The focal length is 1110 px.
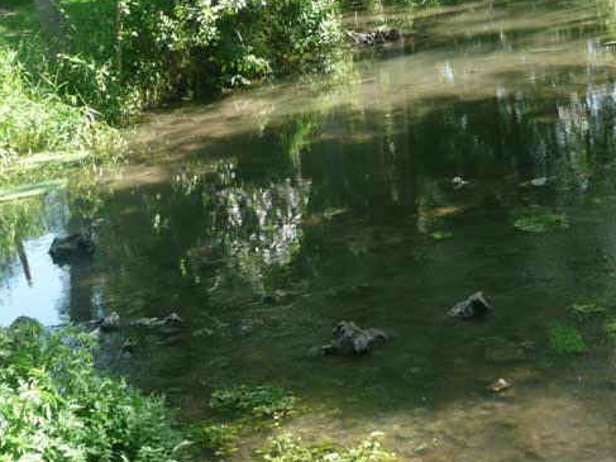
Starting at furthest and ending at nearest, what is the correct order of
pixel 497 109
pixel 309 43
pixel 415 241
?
pixel 309 43 > pixel 497 109 > pixel 415 241

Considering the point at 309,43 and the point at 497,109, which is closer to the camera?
the point at 497,109

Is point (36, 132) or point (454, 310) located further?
point (36, 132)

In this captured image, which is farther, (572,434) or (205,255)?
(205,255)

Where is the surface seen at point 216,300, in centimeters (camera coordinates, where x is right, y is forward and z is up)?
(-67, 853, -51)

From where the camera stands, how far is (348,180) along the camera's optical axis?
37.6 ft

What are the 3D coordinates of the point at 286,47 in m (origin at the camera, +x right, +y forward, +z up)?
(-0.34, 17.93, 2.98)

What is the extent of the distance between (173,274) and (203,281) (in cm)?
38

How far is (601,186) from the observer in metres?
9.97

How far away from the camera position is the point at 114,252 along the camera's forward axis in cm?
1008

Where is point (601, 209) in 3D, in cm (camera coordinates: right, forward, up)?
(252, 933, 18)

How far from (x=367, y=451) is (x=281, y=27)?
497 inches

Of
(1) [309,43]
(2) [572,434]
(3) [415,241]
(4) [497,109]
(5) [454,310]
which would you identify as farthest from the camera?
(1) [309,43]

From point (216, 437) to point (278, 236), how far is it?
3859 mm

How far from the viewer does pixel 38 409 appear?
5750 millimetres

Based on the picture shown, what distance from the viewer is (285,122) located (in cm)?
1448

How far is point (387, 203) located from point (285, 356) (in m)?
3.45

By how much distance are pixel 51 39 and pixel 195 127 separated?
8.90ft

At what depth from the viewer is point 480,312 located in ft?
24.4

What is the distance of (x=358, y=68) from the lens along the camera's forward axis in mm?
17444

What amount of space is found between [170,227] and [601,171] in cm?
413

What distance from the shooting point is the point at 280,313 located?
8.09 m

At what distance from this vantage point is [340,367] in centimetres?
696
